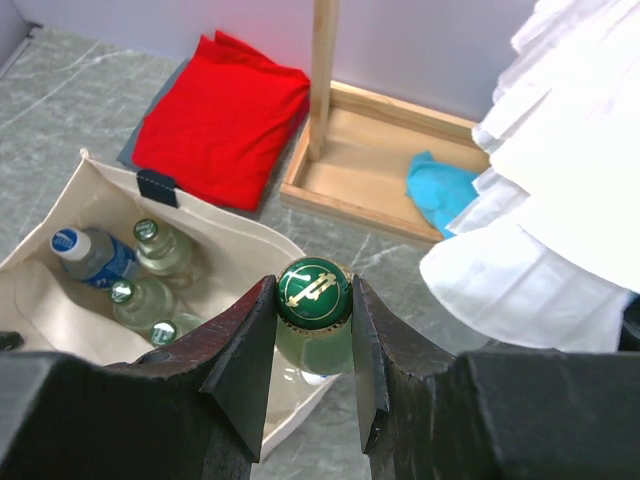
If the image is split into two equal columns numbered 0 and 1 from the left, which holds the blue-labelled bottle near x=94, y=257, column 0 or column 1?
column 0
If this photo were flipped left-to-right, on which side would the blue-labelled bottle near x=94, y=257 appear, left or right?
right
